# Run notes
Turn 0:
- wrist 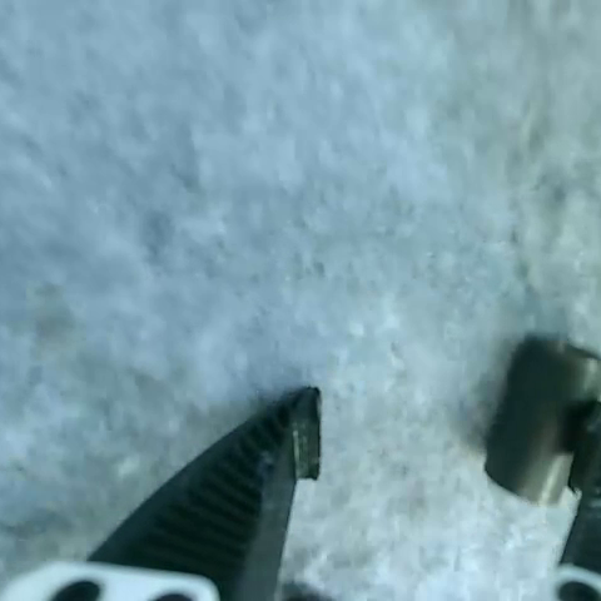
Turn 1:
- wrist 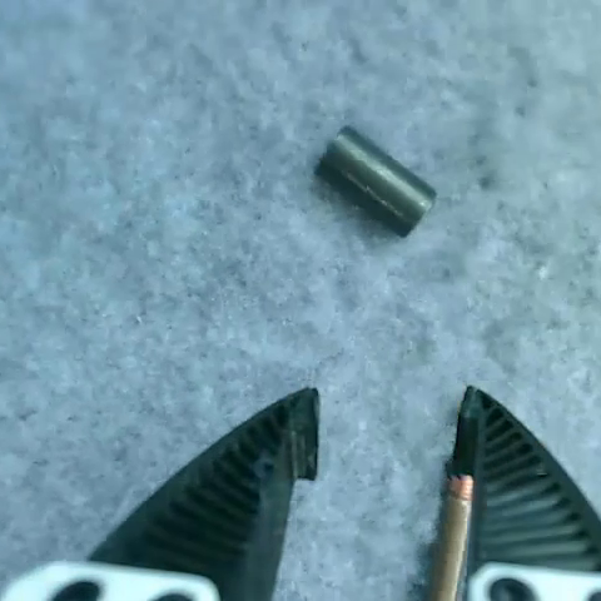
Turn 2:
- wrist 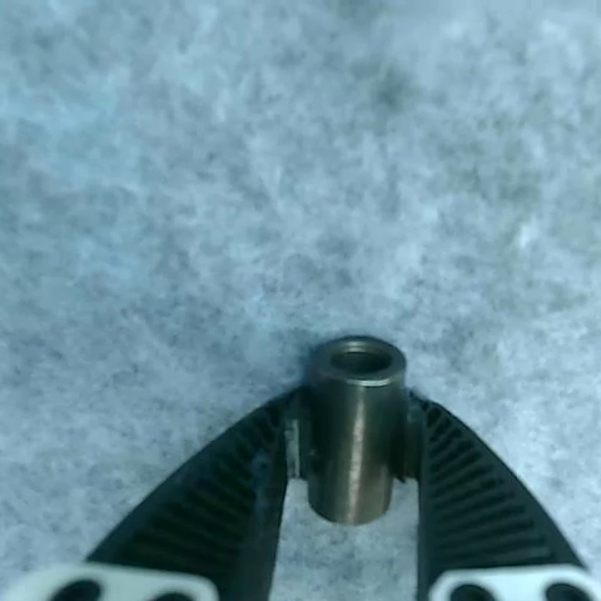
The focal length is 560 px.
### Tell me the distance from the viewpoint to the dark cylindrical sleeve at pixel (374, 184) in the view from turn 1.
166 mm

